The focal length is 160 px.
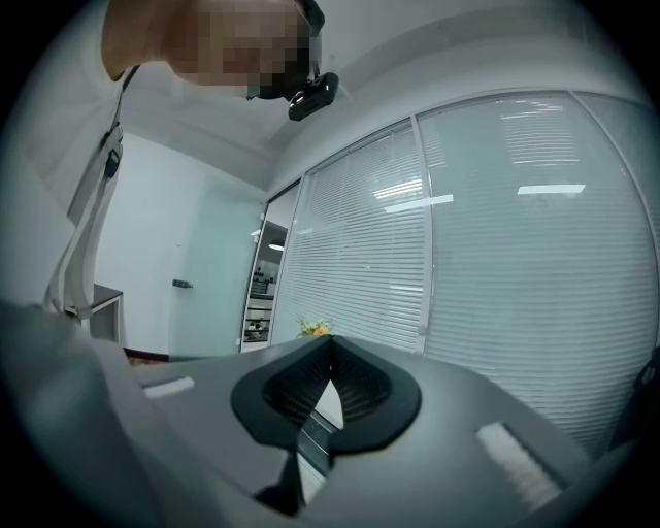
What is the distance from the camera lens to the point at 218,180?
1667mm

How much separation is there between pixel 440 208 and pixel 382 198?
0.320m

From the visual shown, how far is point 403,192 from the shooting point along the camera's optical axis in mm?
696

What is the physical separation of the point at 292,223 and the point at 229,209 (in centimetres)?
111.1

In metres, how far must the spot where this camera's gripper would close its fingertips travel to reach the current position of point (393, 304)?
0.585

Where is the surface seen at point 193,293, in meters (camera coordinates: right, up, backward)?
(-1.624, -0.393, -1.466)

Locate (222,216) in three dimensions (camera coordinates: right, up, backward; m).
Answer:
(-1.395, 0.566, -1.723)

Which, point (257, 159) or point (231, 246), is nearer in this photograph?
point (231, 246)

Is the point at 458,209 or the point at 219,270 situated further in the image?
the point at 219,270

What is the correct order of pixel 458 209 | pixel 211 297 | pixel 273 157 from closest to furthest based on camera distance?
pixel 458 209, pixel 211 297, pixel 273 157

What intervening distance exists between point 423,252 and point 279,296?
1.083 m

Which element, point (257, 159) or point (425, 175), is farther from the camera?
point (257, 159)

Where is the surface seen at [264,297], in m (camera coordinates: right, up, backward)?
(-1.030, -0.581, -2.272)

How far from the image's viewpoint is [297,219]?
1355 millimetres

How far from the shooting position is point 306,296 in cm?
100.6

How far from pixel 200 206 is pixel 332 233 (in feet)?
5.808

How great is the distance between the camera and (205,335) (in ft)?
4.960

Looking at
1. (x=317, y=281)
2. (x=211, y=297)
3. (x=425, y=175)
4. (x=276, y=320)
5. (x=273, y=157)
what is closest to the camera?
(x=425, y=175)

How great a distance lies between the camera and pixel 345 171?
1.065 meters

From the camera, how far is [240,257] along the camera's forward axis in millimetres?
1889

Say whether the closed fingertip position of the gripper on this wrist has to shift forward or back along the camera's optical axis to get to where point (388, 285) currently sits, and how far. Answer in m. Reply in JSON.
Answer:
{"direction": "forward", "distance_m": 0.542}

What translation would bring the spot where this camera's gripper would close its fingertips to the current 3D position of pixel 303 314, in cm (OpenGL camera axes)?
(-17.2, -30.2, -87.8)

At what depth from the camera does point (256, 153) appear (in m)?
2.054

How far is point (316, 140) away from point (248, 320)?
262.8cm

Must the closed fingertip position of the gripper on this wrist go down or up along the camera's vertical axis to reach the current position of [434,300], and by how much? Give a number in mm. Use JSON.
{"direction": "down", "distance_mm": 94}

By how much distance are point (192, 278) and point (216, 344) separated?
2.914ft

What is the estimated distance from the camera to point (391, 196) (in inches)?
29.29
